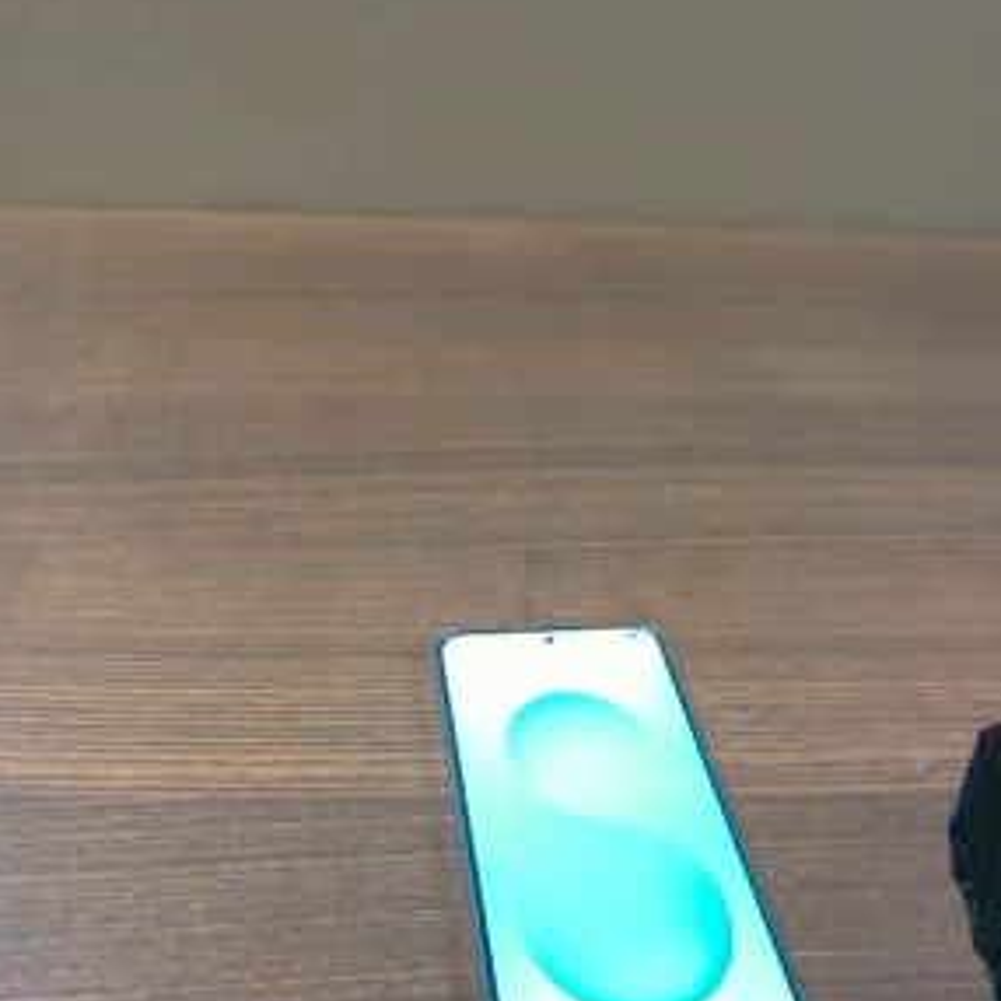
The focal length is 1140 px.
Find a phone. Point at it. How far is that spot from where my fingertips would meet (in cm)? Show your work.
Where the fingertips would meet: at (405, 786), depth: about 9.5 cm
Phone: at (617, 904), depth: about 27.0 cm
Forward = object depth - fingertip depth = 27.0 - 9.5 = 17.5 cm
Right of the fingertips: about 4.9 cm
Down from the fingertips: about 9.0 cm
Straight-line distance = sqrt(forward^2 + right^2 + down^2) = sqrt(17.5^2 + 4.9^2 + 9.0^2) = 20.3 cm
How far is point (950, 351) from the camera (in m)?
0.527
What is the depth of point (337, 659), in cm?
34.2
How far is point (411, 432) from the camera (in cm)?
44.7
